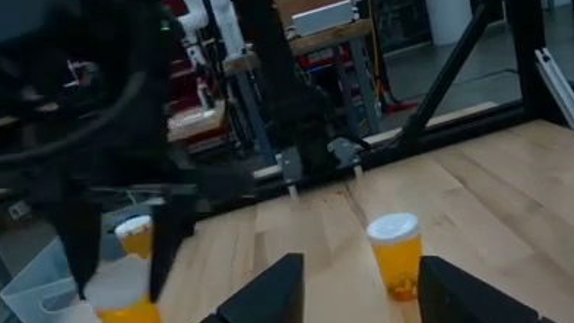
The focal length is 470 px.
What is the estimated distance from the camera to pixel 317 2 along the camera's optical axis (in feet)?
9.167

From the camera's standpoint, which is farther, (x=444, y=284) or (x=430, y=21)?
(x=430, y=21)

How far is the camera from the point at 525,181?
55.4cm

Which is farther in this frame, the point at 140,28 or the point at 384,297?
the point at 384,297

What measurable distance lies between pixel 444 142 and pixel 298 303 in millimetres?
723

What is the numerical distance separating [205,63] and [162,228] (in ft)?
7.671

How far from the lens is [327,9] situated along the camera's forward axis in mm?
2479

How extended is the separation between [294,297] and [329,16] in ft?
8.340

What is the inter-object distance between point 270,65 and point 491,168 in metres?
0.336

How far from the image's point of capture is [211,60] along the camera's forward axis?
2.576 m

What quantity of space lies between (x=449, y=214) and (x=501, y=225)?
0.069 metres

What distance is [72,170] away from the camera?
1.075ft

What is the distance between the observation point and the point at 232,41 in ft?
8.108

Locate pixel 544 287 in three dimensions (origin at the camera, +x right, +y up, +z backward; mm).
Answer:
(210, -102, -362)

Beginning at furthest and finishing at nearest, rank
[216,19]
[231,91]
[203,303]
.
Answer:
[231,91], [216,19], [203,303]

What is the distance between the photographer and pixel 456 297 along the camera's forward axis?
0.078m

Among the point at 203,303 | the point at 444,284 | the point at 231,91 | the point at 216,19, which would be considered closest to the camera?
the point at 444,284

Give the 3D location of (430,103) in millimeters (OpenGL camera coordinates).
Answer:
(231, 94, -753)

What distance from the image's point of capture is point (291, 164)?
0.769m

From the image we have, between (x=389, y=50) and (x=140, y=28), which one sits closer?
(x=140, y=28)

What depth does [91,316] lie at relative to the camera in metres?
0.495

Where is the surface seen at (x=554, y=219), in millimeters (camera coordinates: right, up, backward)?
(271, -59, -454)

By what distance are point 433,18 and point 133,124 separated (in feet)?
17.705
